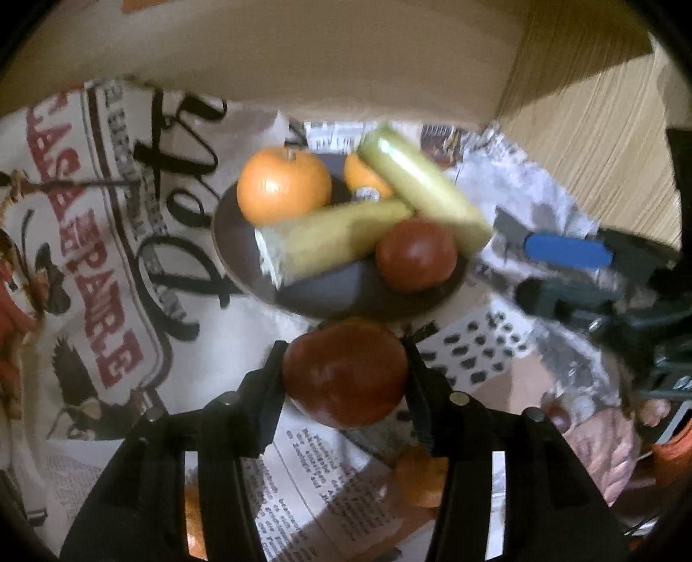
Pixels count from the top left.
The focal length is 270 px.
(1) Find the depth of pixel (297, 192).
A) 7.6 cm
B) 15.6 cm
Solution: B) 15.6 cm
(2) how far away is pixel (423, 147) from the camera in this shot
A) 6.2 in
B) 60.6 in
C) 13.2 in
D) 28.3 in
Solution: C) 13.2 in
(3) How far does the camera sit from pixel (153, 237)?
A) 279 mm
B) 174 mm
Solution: B) 174 mm
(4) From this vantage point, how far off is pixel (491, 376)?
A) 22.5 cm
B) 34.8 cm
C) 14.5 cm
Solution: C) 14.5 cm
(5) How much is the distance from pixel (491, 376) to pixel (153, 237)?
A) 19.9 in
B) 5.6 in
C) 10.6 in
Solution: C) 10.6 in
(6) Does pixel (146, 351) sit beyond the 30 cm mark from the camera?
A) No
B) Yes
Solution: A) No
